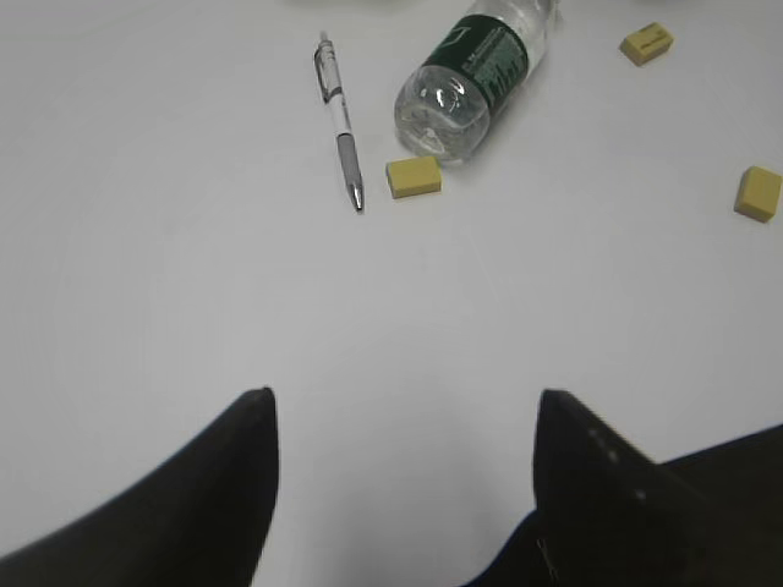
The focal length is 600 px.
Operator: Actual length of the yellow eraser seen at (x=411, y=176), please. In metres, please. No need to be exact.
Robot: About 0.03 m.
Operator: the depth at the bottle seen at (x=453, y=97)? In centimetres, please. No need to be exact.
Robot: About 36 cm.
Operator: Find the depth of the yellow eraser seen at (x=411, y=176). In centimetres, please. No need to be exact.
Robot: About 38 cm.
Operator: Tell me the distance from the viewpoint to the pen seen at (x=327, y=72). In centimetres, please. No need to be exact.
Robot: About 41 cm.
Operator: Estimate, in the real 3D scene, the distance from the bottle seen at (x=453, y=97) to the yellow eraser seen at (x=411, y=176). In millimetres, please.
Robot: About 54 mm.
